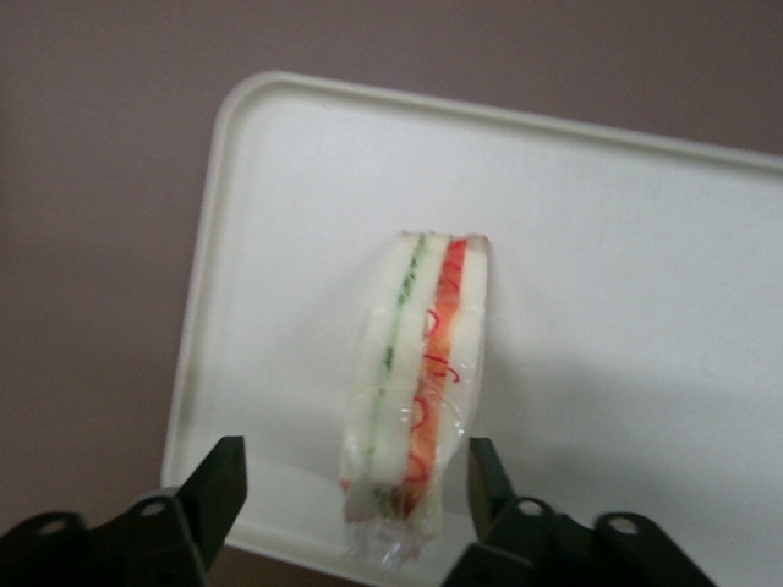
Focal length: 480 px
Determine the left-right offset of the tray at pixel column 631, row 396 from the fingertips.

Right: 137 mm.

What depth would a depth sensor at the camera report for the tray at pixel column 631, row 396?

248 mm.

